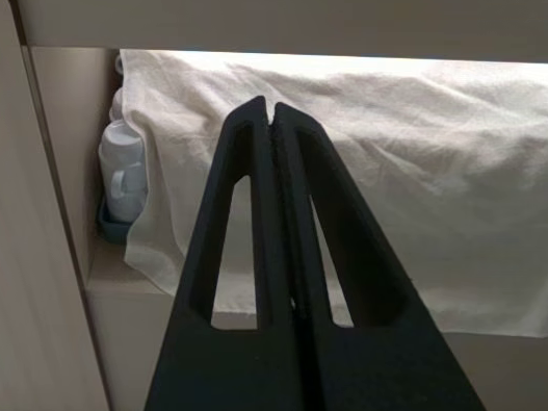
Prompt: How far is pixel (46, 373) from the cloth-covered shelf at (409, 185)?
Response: The distance is about 61.0 cm.

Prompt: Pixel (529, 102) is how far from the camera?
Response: Estimated at 88.8 cm.

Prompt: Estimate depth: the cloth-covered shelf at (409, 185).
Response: The camera is 87.9 cm from the cloth-covered shelf at (409, 185).

